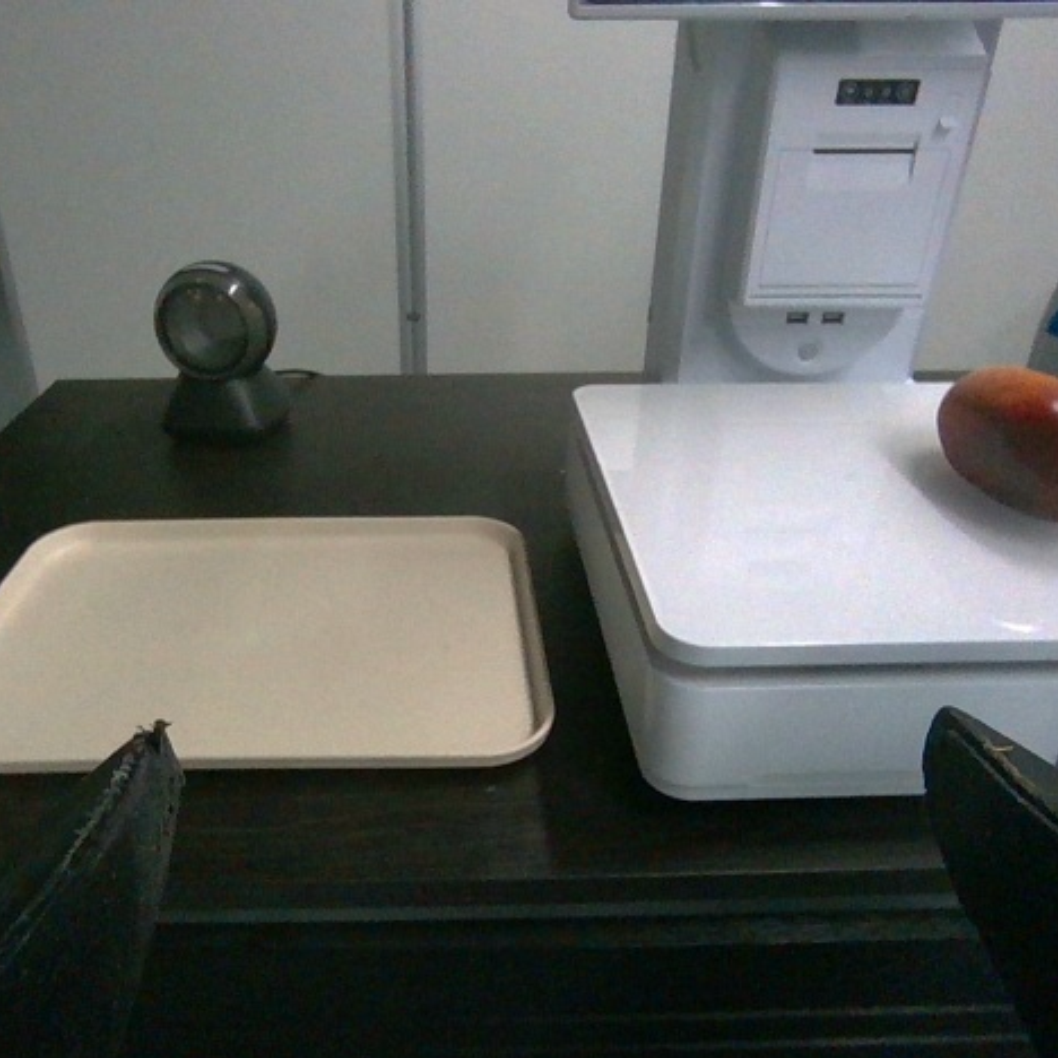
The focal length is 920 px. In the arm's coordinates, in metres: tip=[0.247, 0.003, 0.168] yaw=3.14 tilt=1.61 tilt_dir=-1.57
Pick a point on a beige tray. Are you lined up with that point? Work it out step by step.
Beige tray: at (290, 643)
Where the gripper would land, going straight down: below the picture
Error right in the picture ≈ -0.098 m
Error up in the picture ≈ 0.327 m
Picture right, in the arm's axes = (cos(yaw), sin(yaw)) = (cos(3.14), sin(3.14)) = (-1.000, 0.002)
Picture up, in the arm's axes = (-sin(yaw), cos(yaw)) = (-0.002, -1.000)
Move = error right × picture right + error up × picture up = -0.098 × (-1.000, 0.002) + 0.327 × (-0.002, -1.000) = (0.097, -0.327) m
Target = tip + move = (0.247, 0.003) + (0.097, -0.327) = (0.344, -0.324) m
Distance to move = √(0.097² + (-0.327)²) = 0.341 m
Lined up (within 0.02 m)? 0.341 ≥ 0.02, so no
